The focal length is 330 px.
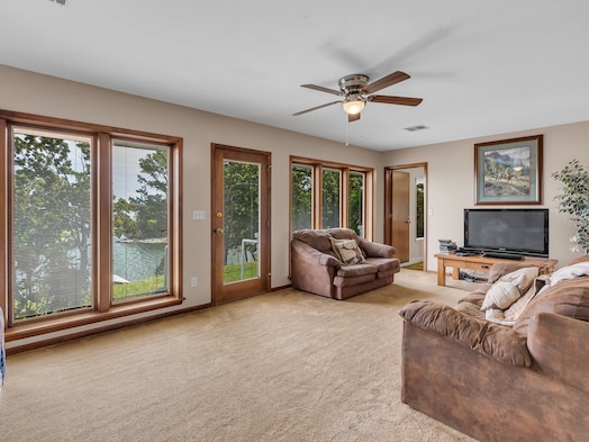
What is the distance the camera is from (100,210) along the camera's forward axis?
320 centimetres

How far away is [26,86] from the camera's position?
275 cm

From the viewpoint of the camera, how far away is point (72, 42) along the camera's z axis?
2.33 metres

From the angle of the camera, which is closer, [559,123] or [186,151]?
[186,151]

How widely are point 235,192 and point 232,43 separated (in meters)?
2.25

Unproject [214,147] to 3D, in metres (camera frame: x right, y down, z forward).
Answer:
(-1.03, -0.92, 4.10)

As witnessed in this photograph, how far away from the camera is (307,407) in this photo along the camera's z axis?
6.57 feet

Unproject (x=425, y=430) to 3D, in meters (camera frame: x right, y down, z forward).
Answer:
(0.72, 1.15, 1.82)

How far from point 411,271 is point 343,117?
3566mm

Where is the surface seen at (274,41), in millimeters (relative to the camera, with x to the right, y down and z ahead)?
(-149, -1300, 2383)

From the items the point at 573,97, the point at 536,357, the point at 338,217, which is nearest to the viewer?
the point at 536,357

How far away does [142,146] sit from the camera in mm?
3607

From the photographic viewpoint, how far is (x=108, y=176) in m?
3.26

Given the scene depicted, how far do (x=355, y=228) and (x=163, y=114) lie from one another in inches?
164

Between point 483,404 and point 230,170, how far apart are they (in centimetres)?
361

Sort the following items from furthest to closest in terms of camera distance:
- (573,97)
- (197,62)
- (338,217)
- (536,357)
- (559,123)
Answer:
1. (338,217)
2. (559,123)
3. (573,97)
4. (197,62)
5. (536,357)

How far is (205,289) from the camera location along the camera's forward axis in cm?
402

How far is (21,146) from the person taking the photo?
283cm

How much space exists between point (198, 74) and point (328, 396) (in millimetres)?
2809

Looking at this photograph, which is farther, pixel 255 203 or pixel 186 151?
pixel 255 203

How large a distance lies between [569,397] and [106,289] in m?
3.59

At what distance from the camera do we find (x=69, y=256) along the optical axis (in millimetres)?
3107

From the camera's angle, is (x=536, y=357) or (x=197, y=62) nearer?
(x=536, y=357)
